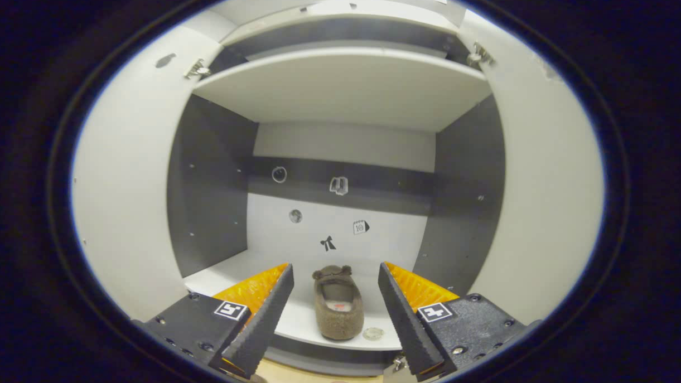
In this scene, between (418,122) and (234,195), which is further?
(234,195)

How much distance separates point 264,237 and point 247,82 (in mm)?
453

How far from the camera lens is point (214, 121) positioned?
29.5cm

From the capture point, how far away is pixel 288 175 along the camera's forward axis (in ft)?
1.51

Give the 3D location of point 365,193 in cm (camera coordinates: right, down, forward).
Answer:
(5.9, 0.6, 42.6)

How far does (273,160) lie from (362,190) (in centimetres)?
26.5

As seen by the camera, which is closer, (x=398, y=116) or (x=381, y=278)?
(x=381, y=278)

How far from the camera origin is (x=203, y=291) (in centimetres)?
21.9

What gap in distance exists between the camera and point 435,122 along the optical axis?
0.32m

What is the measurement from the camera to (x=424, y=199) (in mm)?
397

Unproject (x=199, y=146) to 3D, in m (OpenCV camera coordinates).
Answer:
(-0.290, -0.109, 0.272)

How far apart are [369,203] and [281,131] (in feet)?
1.08

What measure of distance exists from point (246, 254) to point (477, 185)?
0.59 metres

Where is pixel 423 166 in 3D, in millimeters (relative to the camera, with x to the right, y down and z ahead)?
(203, -69, 399)

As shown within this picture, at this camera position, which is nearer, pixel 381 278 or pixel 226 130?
pixel 381 278

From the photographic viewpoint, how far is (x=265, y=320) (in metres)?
0.07

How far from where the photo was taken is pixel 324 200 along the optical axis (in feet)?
1.46

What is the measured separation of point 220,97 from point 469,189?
19.15 inches

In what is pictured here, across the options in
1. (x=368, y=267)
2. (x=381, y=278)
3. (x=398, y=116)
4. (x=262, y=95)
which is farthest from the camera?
(x=368, y=267)

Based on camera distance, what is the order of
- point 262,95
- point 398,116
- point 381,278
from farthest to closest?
1. point 398,116
2. point 262,95
3. point 381,278

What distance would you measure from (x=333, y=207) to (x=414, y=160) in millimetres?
241

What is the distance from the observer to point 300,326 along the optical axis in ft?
0.69

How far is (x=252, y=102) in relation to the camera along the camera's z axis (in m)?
0.30
